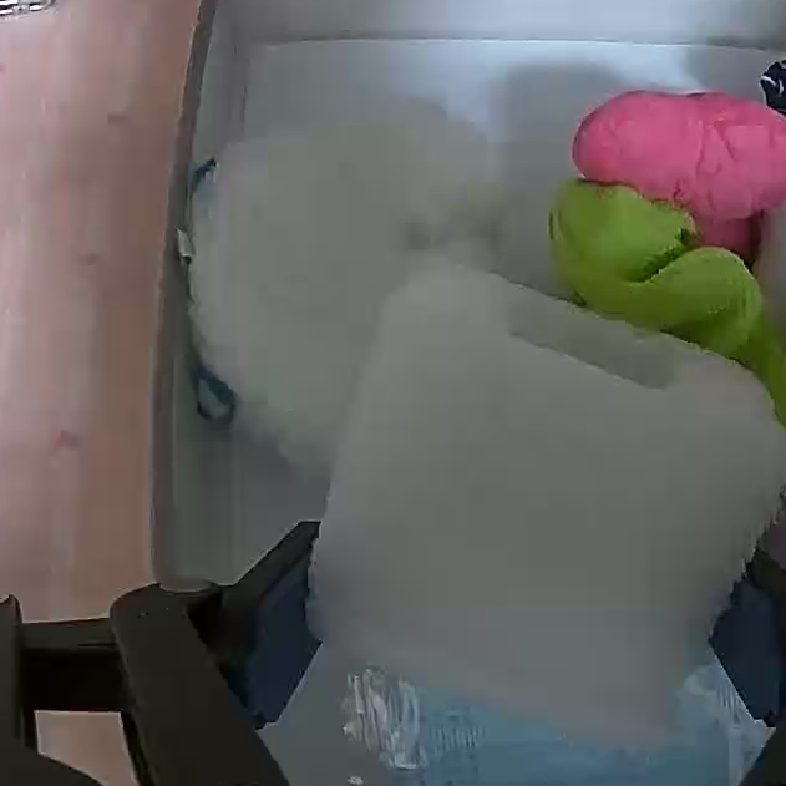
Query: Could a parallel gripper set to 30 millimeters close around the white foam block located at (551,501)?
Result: no
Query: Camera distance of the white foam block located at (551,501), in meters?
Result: 0.125 meters.
